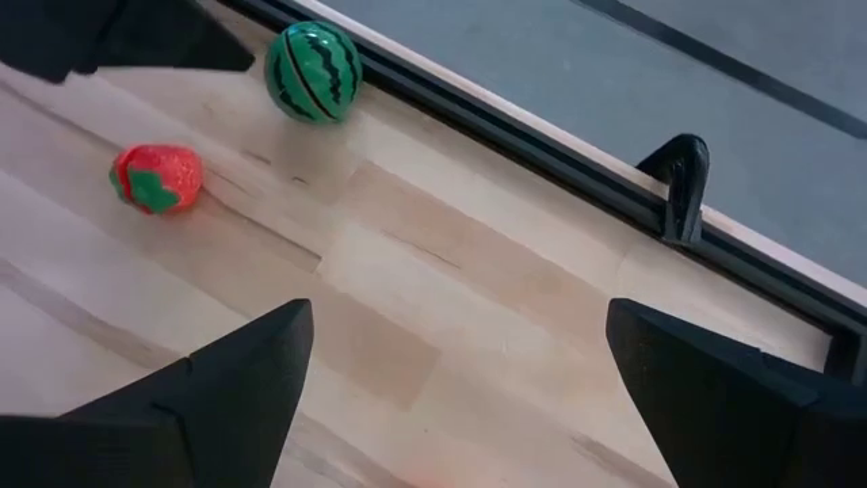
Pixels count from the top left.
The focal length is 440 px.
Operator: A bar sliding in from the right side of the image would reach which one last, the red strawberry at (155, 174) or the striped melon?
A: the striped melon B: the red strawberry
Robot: B
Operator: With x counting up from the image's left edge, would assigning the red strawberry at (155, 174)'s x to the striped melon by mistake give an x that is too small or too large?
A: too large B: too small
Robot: B
